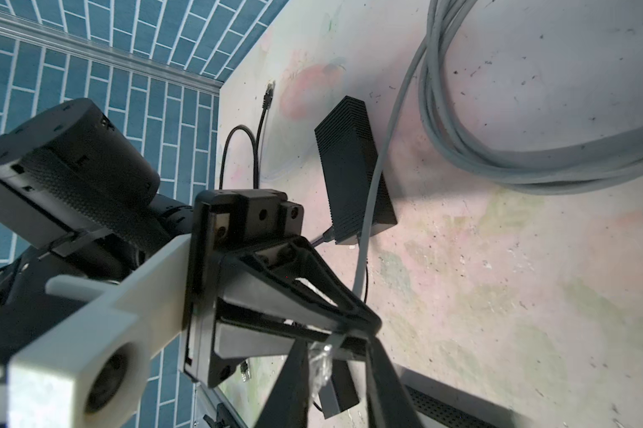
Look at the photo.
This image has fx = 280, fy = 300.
Measured at the fingertips, my distance to the ribbed black box at pixel (343, 133) is 24.2 cm.
